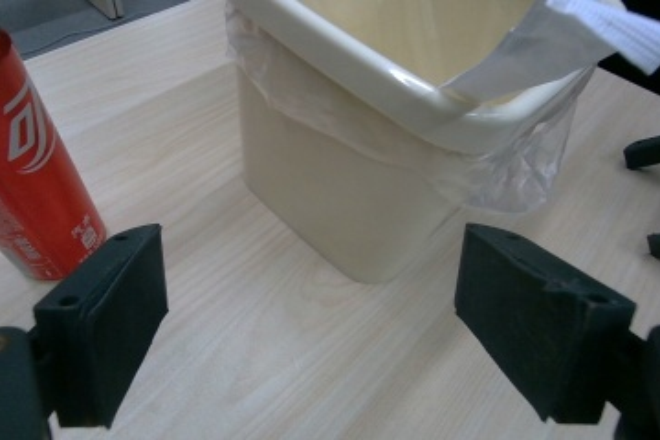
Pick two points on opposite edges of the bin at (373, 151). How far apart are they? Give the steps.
Actual span: about 18.6 cm
Edges: (242, 141), (565, 141)
Span in the image = 565 - 242 = 323 px
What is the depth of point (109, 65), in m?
0.373
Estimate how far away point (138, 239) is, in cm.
9.0
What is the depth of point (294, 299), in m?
0.252
